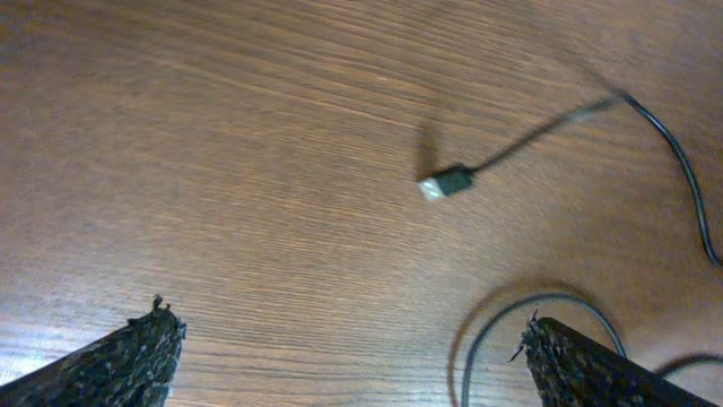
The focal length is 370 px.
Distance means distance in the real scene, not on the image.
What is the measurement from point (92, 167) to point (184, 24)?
0.088m

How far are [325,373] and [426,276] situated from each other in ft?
0.267

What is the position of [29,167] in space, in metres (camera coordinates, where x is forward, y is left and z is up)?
(0.186, 0.170, 0.019)

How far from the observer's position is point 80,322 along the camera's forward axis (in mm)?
197

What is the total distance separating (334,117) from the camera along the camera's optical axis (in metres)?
0.197

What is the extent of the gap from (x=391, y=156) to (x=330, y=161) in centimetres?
3.4

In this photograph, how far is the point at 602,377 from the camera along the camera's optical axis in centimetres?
7.1

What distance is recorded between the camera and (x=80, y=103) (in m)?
0.185

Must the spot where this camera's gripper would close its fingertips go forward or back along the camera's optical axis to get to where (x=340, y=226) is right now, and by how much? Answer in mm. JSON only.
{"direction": "forward", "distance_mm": 109}

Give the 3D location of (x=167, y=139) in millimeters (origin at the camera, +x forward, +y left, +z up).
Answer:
(191, 102, 34)

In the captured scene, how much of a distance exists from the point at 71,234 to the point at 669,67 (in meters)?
0.347

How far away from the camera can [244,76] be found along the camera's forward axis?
0.191 metres

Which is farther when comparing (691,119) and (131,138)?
(691,119)

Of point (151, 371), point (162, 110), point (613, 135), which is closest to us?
point (151, 371)

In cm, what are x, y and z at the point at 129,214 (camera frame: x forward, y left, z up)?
(19.3, 12.3, -0.5)

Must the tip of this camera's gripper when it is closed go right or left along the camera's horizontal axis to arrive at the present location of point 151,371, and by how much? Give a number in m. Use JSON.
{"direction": "left", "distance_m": 0.046}

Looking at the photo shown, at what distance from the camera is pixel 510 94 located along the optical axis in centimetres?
20.5

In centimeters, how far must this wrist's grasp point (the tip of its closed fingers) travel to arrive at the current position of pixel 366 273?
11.4

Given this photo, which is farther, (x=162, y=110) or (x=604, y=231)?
(x=604, y=231)

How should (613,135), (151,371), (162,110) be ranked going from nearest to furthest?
(151,371), (162,110), (613,135)

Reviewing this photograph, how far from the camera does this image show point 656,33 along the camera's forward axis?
0.209 meters

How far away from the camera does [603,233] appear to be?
21.9 centimetres

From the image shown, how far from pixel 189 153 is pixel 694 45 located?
292mm

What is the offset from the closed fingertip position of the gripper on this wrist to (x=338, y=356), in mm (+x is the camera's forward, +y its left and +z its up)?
(117, 13, -55)

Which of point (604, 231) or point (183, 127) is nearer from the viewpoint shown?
point (183, 127)

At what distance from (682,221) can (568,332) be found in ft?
0.678

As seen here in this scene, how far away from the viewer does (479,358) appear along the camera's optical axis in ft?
0.725
